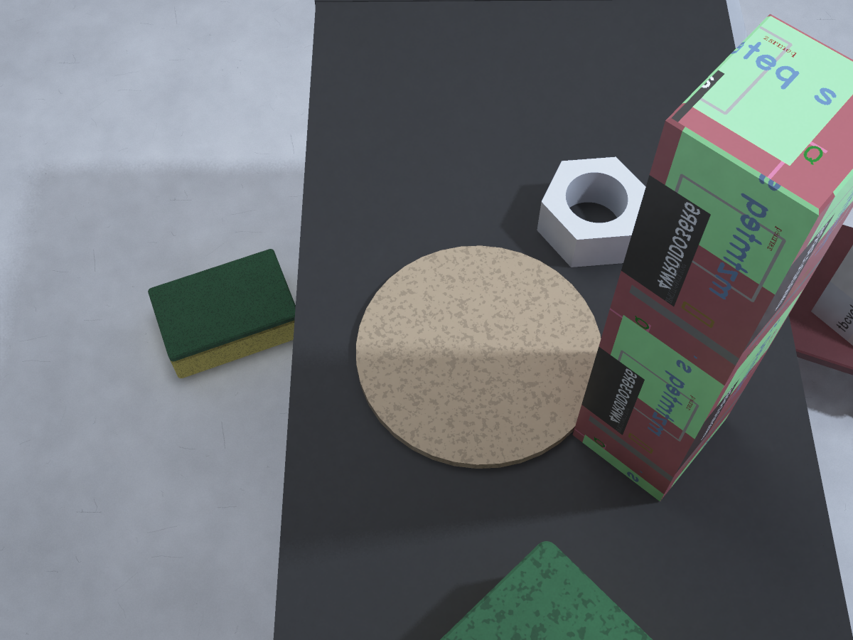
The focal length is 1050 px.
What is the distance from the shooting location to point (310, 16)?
869 mm

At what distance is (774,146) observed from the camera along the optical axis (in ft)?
0.75

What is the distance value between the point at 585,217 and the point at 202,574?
348mm

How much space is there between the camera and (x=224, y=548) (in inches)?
25.51

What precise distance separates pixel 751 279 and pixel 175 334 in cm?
49.7

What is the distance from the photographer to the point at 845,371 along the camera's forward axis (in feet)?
2.10

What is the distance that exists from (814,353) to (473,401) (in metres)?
0.33

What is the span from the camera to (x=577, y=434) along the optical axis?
38.5 cm

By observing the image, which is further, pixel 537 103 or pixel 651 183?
pixel 537 103

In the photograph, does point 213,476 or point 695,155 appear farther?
point 213,476

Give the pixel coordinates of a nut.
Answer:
(596, 188)

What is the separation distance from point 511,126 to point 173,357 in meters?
0.32

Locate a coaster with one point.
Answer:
[477,356]

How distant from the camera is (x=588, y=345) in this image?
15.88 inches

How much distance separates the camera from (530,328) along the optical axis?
40.7 cm

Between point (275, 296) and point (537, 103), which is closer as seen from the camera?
point (537, 103)

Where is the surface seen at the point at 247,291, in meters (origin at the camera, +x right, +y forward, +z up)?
(-0.120, 0.702, 0.019)

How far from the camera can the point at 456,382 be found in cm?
39.6

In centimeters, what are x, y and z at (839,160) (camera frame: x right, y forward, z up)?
(8.9, 22.8, 3.5)
